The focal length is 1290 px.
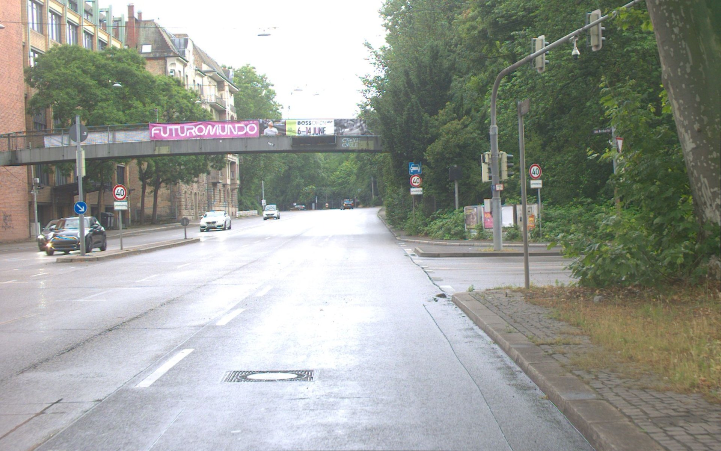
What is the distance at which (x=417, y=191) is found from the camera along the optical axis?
67423mm

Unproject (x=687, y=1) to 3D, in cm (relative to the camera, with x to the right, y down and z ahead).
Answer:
(497, -329, 1940)

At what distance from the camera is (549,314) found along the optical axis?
54.5ft

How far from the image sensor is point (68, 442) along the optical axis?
863 centimetres

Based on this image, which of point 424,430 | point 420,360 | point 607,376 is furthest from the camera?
point 420,360

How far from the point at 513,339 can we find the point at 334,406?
169 inches

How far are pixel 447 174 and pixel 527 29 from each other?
9.90m

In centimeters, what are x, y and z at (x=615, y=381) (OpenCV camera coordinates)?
(204, 126, 1019)

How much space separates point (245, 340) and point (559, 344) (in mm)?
4049

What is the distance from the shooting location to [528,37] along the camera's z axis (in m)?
64.6

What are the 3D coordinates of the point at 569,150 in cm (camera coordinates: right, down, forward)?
(1027, -337, 6249)

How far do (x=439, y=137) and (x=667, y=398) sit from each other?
164ft

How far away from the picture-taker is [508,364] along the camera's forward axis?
1227 cm

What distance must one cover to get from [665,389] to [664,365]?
1468mm

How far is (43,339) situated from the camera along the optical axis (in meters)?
16.2

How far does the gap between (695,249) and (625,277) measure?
1169mm

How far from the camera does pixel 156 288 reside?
1041 inches

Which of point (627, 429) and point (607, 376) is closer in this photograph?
point (627, 429)

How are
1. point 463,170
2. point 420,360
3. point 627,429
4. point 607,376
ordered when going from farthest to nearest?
point 463,170 > point 420,360 > point 607,376 > point 627,429

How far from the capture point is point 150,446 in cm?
853

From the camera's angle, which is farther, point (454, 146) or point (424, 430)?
point (454, 146)

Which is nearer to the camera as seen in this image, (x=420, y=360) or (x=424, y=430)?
(x=424, y=430)

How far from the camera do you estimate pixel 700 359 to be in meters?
11.3
